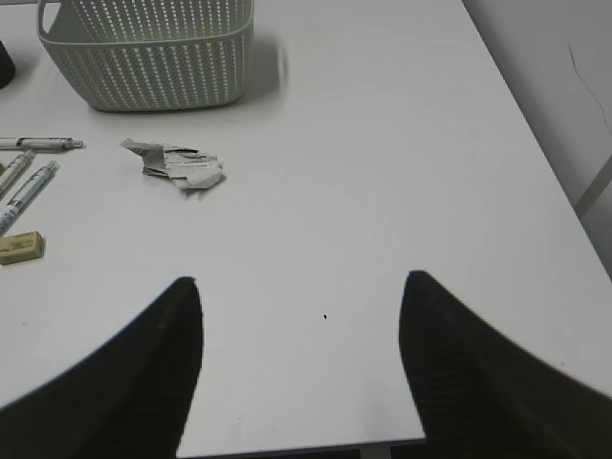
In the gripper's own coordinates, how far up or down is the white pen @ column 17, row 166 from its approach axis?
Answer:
75 mm down
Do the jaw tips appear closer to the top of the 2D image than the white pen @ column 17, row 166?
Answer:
No
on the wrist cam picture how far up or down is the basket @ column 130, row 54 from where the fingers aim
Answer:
24 mm up
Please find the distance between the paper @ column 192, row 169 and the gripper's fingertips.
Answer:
Roughly 348 mm
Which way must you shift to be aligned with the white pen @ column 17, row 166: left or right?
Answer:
Left
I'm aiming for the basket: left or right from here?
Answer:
Left
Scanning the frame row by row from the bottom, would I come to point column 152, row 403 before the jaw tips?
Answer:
Yes
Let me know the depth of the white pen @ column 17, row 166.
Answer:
Roughly 450 mm
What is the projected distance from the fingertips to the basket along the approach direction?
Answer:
Roughly 364 mm
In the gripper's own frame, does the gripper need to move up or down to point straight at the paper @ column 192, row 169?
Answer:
Down
